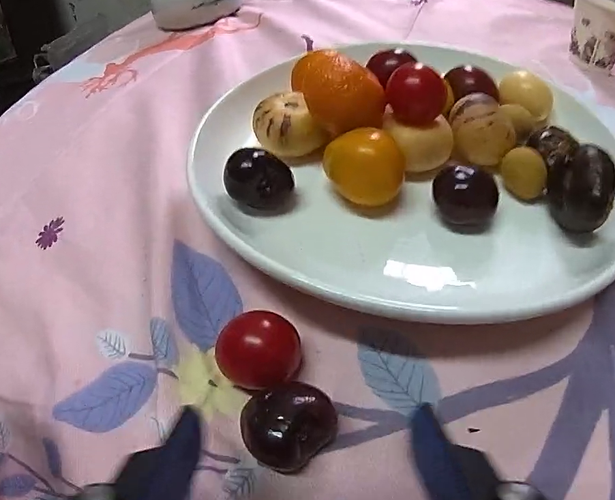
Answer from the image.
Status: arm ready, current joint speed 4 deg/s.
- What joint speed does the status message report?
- The reported joint speed is 4 deg/s.
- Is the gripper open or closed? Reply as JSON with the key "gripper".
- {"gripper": "open"}
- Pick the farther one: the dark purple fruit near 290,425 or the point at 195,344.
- My answer is the point at 195,344.
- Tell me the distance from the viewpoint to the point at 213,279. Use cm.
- Depth: 19.7 cm.
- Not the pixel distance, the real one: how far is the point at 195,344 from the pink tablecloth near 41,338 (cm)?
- About 9.2 cm.
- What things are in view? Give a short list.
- A plate, assorted small fruits, a patterned tablecloth, parts of two containers at the back and the gripper's fingers.
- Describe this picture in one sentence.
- A pale plate of small, colorful fruits sits on a pink patterned tablecloth, with a red fruit and a dark fruit lying on the cloth in front of it near the gripper's fingers.
